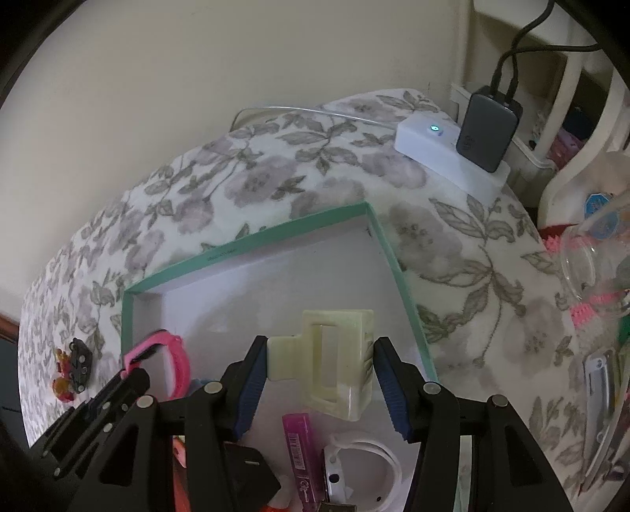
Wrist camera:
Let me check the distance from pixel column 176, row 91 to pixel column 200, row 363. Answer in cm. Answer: 34.9 cm.
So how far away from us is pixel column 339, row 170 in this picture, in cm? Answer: 21.6 cm.
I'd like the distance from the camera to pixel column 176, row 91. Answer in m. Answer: 0.219 m.
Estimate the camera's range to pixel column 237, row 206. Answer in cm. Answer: 22.0 cm.
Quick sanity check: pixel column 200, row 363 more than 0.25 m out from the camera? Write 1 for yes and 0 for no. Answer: 0
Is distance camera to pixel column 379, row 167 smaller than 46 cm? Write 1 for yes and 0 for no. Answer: 1
